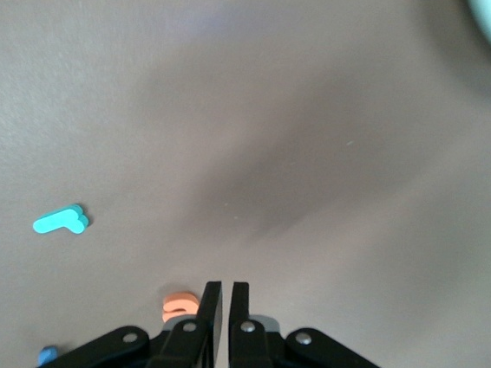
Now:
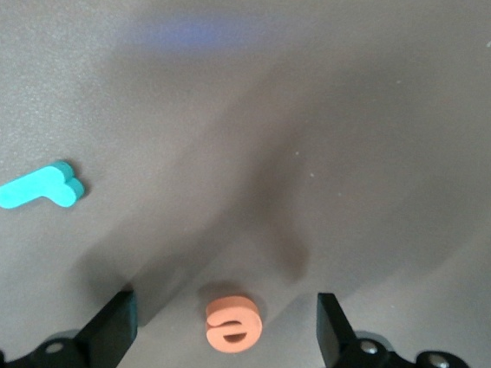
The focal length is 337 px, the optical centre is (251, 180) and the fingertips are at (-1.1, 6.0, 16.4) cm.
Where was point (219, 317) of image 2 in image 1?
[171, 306]
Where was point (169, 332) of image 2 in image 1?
[137, 316]
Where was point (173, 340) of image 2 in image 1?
[140, 321]
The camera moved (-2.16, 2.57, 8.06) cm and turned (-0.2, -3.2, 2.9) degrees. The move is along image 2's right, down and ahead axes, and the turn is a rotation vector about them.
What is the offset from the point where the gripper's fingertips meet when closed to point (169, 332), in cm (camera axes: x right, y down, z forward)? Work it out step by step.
Same point in image 1: (137, 316)
Lens distortion: small
Corrected for the turn = (137, 316) rotated by (0.2, 3.2, -2.9) degrees = (165, 317)
Disparity in y = 317 - 332 = -15 px
Pixels from centre = 317 - 180 = 137 px
Depth = (focal length * move down - pixels from centre * move ahead) / disparity = (337 * 2.57 - 137 * 8.06) / (-15) = (866.09 - 1104.22) / (-15) = -238.13 / (-15) = 15.9 cm
Right of the camera = (x - centre x) * depth / focal length = (169 - 251) * 15.9 / 337 = -3.9 cm
Down from the camera = (y - centre y) * depth / focal length = (332 - 180) * 15.9 / 337 = 7.2 cm
From the fingertips = (right, down, depth) - fingertips = (-3.9, 7.2, 15.9) - (-1.1, 6.0, 16.4) = (-2.8, 1.2, -0.5) cm
Between the fingers? maybe
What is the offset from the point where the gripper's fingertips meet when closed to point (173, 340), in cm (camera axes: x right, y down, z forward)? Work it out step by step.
Same point in image 1: (140, 321)
Lens distortion: small
Corrected for the turn = (140, 321) rotated by (0.2, 3.2, -2.9) degrees = (168, 322)
Disparity in y = 322 - 340 = -18 px
Pixels from centre = 322 - 180 = 142 px
Depth = (focal length * move down - pixels from centre * move ahead) / disparity = (337 * 2.57 - 142 * 8.06) / (-18) = (866.09 - 1144.52) / (-18) = -278.43 / (-18) = 15.5 cm
Right of the camera = (x - centre x) * depth / focal length = (173 - 251) * 15.5 / 337 = -3.6 cm
Down from the camera = (y - centre y) * depth / focal length = (340 - 180) * 15.5 / 337 = 7.4 cm
From the fingertips = (right, down, depth) - fingertips = (-3.6, 7.4, 15.5) - (-1.1, 6.0, 16.4) = (-2.5, 1.4, -0.9) cm
Between the fingers? maybe
